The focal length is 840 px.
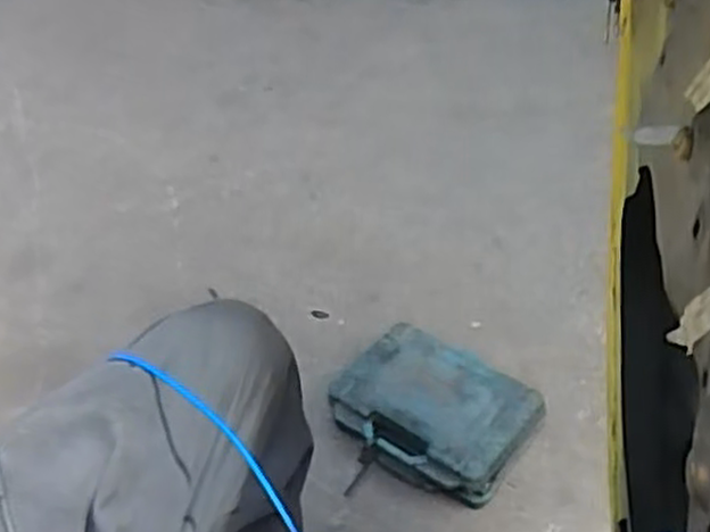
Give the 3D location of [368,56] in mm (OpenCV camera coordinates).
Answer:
(26, -418, 1685)

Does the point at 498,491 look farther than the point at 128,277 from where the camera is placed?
No

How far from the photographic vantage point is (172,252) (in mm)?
1422

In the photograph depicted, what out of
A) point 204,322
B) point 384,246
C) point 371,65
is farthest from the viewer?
point 371,65

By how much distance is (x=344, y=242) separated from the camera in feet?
4.447

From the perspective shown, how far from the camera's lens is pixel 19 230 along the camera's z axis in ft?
4.865

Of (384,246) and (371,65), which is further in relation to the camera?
(371,65)

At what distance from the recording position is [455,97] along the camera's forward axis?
64.16 inches

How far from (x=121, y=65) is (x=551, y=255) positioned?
3.387ft

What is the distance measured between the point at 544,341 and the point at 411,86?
0.647 m

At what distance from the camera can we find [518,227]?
1.362m

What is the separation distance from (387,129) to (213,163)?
0.325 m

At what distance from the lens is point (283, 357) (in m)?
0.667

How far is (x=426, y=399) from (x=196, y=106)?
88.2cm

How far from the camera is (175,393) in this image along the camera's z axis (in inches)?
21.99

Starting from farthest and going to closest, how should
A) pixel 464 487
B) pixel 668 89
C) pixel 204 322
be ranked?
pixel 464 487 > pixel 204 322 > pixel 668 89

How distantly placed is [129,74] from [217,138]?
0.332m

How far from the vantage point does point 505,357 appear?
1199 mm

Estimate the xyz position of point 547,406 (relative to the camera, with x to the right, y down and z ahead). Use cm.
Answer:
(25.9, 18.8, 113.1)

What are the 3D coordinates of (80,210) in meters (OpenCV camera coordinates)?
(-0.488, -0.098, 1.497)

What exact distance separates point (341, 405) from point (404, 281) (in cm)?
25.3

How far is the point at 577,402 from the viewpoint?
113.5 centimetres

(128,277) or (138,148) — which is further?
(138,148)
